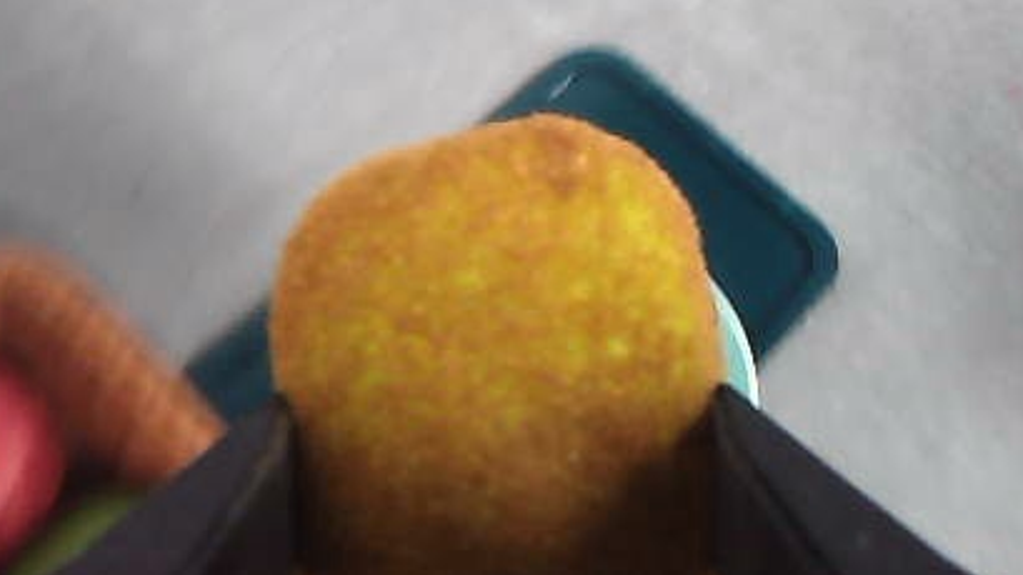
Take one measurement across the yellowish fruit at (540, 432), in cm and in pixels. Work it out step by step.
Real span ≈ 4.0 cm
Edge pixels: (298, 432), (691, 432)
Apparent span = 691 − 298 = 393 px
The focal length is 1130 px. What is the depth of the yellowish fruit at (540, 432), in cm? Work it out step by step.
Distance = focal length × real span ÷ apparent span = 1130 × 4.0 ÷ 393 = 11.5 cm
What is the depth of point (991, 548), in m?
0.471
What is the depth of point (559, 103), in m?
0.539
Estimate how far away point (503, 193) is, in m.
0.120
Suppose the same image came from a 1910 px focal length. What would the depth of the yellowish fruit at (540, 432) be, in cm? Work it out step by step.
Distance = focal length × real span ÷ apparent span = 1910 × 4.0 ÷ 393 = 19.4 cm
